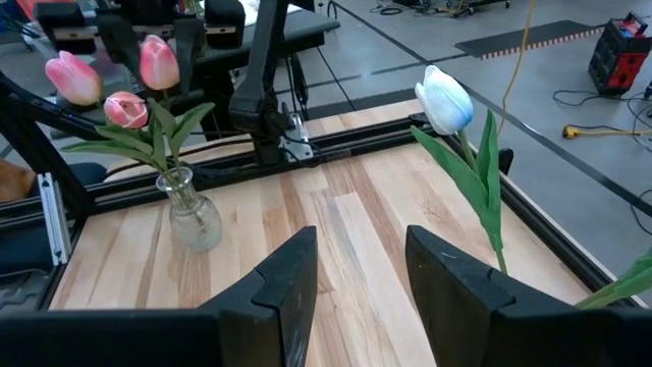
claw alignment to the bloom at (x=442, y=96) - right by 0.065 m / up by 0.034 m
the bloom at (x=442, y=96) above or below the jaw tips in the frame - above
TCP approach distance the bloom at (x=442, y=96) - 0.131 m
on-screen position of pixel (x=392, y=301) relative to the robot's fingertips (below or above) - below
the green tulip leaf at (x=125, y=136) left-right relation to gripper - left
